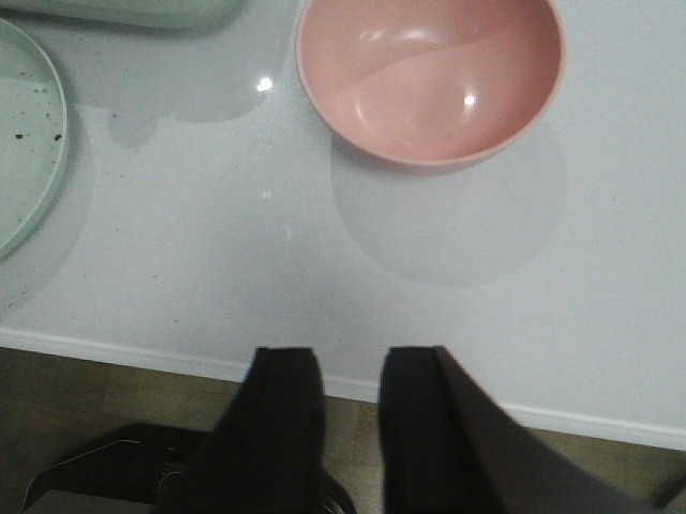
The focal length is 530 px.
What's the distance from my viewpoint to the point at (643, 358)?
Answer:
27.8 cm
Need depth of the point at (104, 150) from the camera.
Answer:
32.1 cm
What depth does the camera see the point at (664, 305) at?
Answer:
28.5 cm
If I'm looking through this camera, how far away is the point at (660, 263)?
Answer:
29.2 cm
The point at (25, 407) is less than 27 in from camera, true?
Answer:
nope
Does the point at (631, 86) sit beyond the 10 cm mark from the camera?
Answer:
yep
